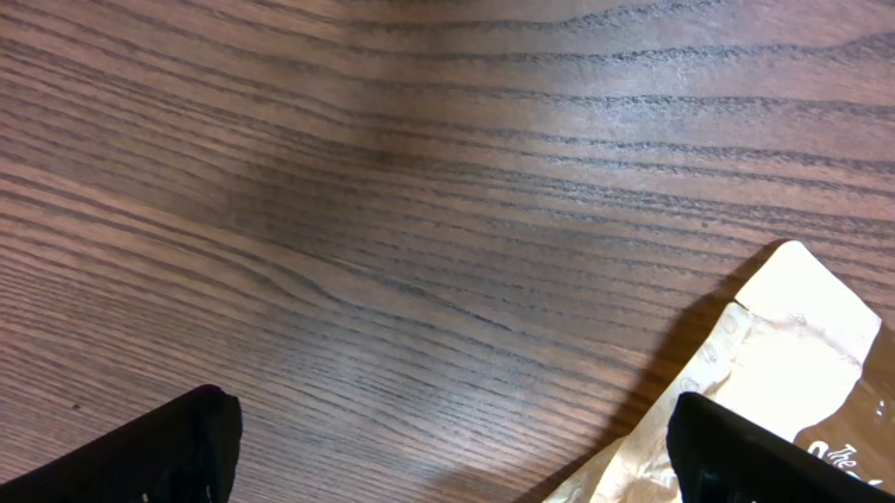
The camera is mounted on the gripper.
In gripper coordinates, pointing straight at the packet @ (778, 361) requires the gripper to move down.
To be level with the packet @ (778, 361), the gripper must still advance 0.053 m.
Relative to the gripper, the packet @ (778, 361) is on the right.
